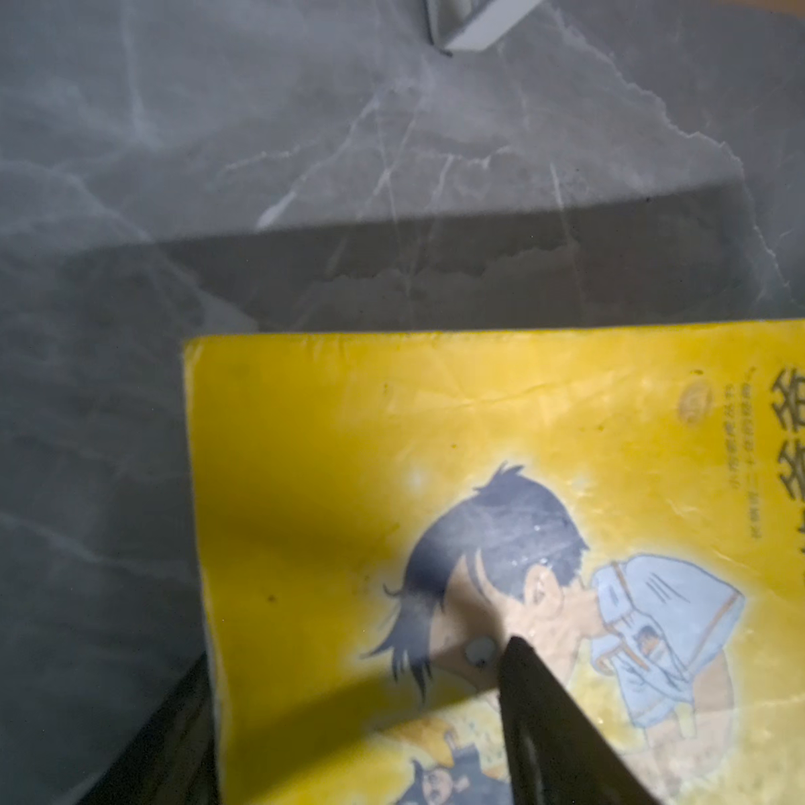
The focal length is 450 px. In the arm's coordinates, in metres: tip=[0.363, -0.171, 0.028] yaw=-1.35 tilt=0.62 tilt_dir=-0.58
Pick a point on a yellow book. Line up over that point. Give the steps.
Yellow book: at (742, 512)
Going straight down, the gripper lands at: (370, 667)
Gap right in the picture ≈ 0.082 m
Gap up in the picture ≈ 0.028 m
Picture right, in the arm's axes = (cos(yaw), sin(yaw)) = (cos(-1.35), sin(-1.35)) = (0.219, -0.976)
Picture up, in the arm's axes = (-sin(yaw), cos(yaw)) = (0.976, 0.219)
Move = gap right · picture right + gap up · picture up = 0.082 · (0.219, -0.976) + 0.028 · (0.976, 0.219) = (0.045, -0.074) m
New position = tip + move = (0.363, -0.171) + (0.045, -0.074) = (0.408, -0.245) m
Length of the move = √(0.045² + (-0.074)²) = 0.087 m
Lined up to begin with (within 0.02 m)? 0.087 ≥ 0.02, so no
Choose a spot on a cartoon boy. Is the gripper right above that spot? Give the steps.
Cartoon boy: at (491, 571)
Going straight down, the gripper lands at: (370, 667)
Gap right in the picture ≈ 0.022 m
Gap up in the picture ≈ 0.020 m
Picture right, in the arm's axes = (cos(yaw), sin(yaw)) = (cos(-1.35), sin(-1.35)) = (0.219, -0.976)
Picture up, in the arm's axes = (-sin(yaw), cos(yaw)) = (0.976, 0.219)
Move = gap right · picture right + gap up · picture up = 0.022 · (0.219, -0.976) + 0.020 · (0.976, 0.219) = (0.024, -0.017) m
New position = tip + move = (0.363, -0.171) + (0.024, -0.017) = (0.387, -0.188) m
Length of the move = √(0.024² + (-0.017)²) = 0.029 m
Lined up (within 0.02 m)? 0.029 ≥ 0.02, so no
